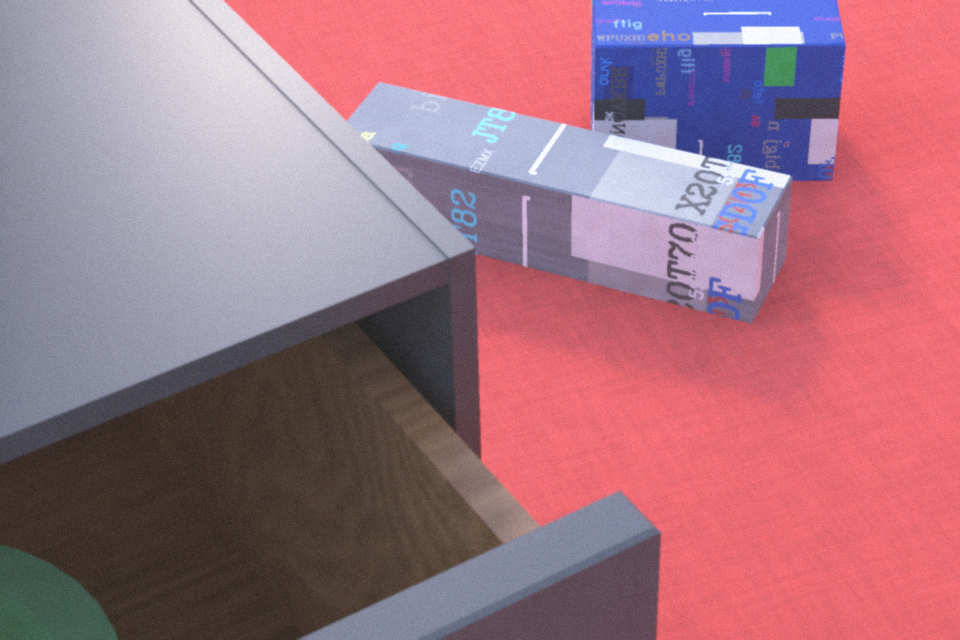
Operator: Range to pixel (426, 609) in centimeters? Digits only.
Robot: 35.2
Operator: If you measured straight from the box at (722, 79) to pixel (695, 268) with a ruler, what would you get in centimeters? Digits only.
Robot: 9.2
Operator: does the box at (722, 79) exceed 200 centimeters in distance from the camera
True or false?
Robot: false
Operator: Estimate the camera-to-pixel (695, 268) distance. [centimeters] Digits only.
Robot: 86.4
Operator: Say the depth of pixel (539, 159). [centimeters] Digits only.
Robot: 88.5
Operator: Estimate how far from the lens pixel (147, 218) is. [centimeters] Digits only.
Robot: 42.0
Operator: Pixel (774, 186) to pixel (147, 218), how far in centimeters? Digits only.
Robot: 48.3
